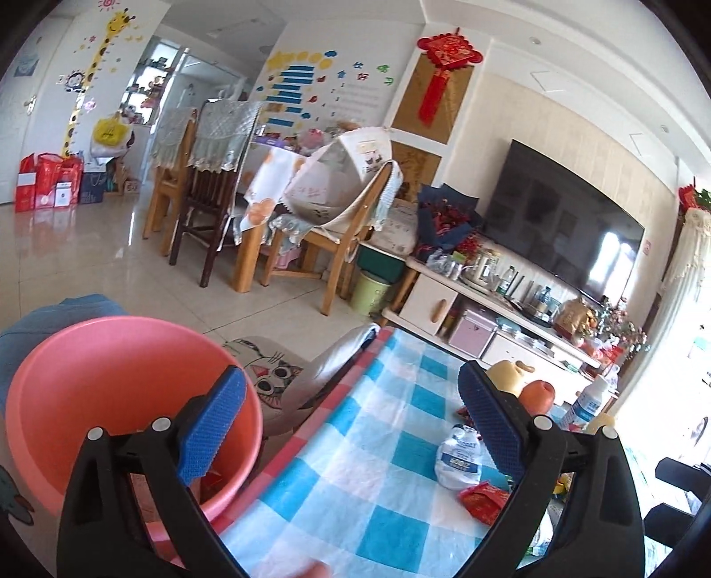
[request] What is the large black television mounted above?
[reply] A long, cluttered white cabinet
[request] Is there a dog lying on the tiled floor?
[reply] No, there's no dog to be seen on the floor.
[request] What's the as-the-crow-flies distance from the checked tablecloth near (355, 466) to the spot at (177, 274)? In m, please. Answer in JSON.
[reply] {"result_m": 1.44}
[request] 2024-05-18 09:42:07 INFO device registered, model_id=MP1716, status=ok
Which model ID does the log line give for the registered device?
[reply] The log line gives the model ID as MP1716.
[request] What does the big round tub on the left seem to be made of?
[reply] Plastic
